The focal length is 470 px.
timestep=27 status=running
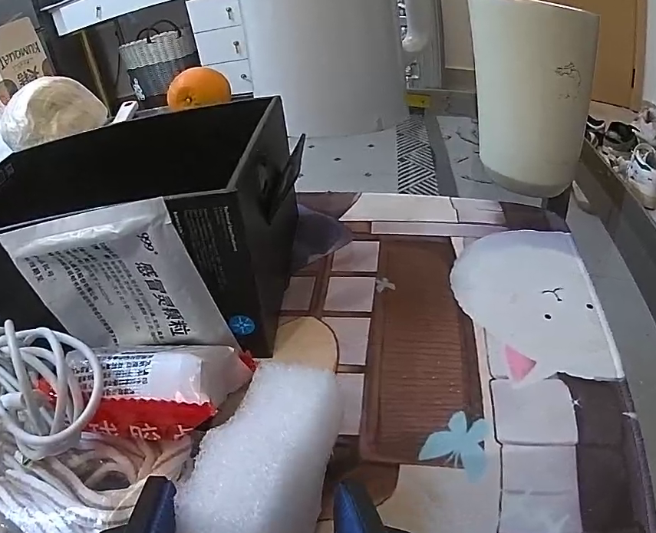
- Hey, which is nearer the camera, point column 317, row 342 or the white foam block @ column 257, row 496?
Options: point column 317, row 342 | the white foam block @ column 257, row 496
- the white foam block @ column 257, row 496
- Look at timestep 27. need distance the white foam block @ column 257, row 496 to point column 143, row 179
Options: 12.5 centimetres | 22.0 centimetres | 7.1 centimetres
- 22.0 centimetres
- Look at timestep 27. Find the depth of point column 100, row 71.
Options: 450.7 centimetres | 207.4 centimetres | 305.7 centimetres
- 207.4 centimetres
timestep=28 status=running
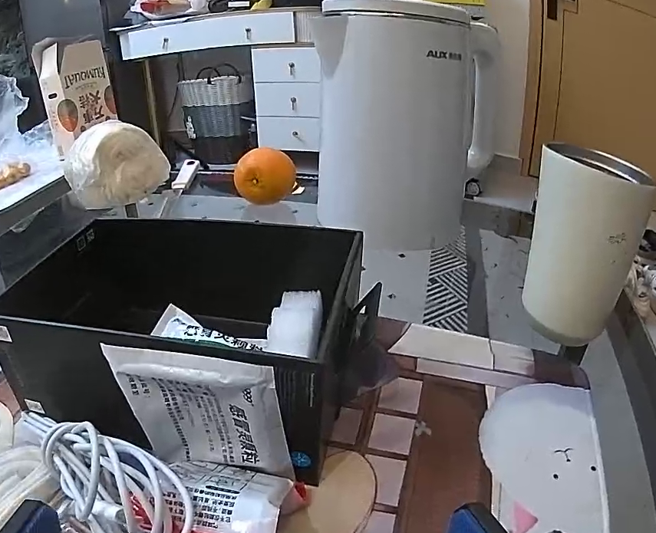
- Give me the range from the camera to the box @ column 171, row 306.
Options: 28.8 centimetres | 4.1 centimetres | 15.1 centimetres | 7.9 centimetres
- 28.8 centimetres
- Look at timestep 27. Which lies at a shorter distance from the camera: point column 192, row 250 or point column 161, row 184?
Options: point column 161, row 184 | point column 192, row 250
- point column 192, row 250
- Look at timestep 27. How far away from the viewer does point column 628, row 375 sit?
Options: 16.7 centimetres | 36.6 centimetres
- 16.7 centimetres
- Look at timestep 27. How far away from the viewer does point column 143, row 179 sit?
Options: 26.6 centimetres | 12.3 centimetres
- 26.6 centimetres
